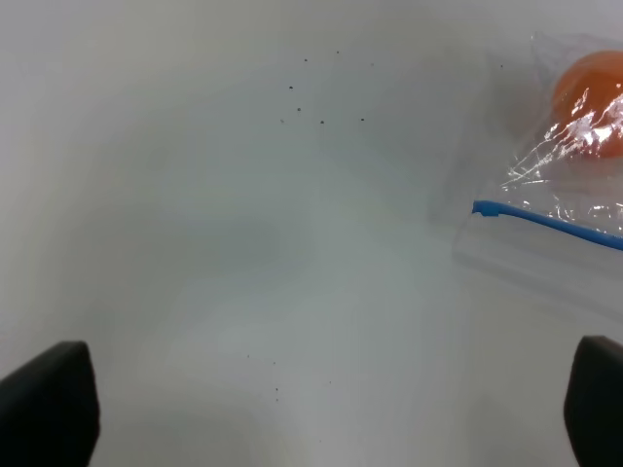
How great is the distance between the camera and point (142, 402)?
0.383 metres

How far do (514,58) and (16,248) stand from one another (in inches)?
16.35

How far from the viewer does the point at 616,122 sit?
449 millimetres

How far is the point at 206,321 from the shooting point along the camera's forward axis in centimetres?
40.4

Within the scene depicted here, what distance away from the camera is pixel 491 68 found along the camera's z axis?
494mm

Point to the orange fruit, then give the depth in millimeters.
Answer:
[588, 102], 456 millimeters

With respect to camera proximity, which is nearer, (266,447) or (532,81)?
(266,447)

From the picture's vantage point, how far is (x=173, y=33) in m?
0.495

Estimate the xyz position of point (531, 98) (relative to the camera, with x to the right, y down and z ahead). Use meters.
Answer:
(0.180, -0.107, 0.484)

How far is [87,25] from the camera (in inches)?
19.51

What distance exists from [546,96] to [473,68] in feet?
0.205

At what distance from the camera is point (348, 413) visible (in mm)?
384

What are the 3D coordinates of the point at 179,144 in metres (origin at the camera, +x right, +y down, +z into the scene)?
(-0.100, -0.066, 0.456)

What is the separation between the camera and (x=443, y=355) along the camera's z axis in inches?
15.79

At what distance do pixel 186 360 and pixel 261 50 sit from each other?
259mm

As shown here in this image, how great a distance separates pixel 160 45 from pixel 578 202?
1.163 ft
